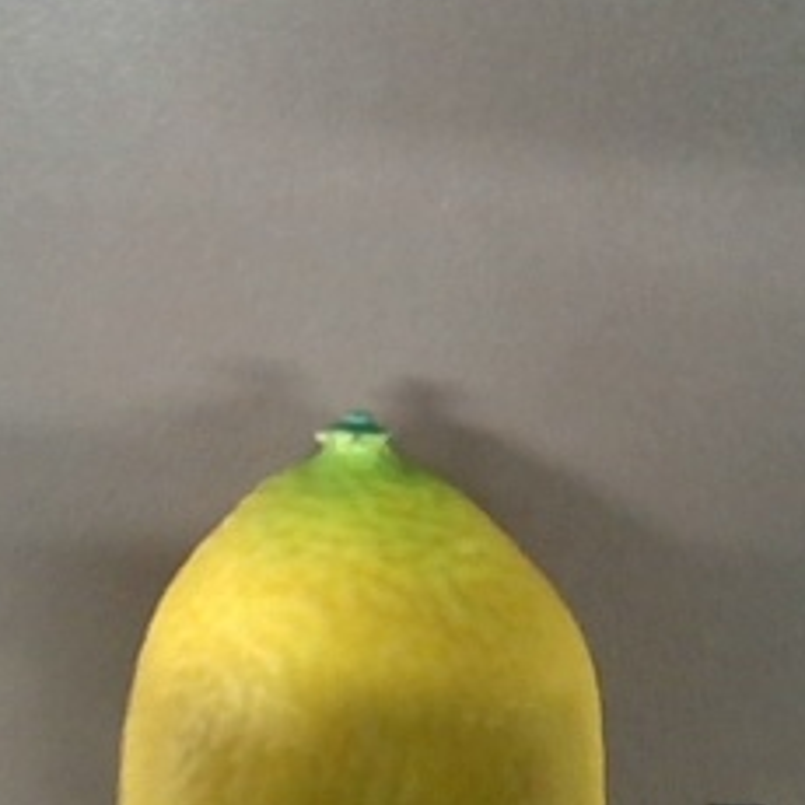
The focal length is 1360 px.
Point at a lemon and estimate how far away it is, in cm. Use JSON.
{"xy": [365, 719], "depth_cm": 15.1}
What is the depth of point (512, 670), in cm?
15.8
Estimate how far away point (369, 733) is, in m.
0.151
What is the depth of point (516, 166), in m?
0.185
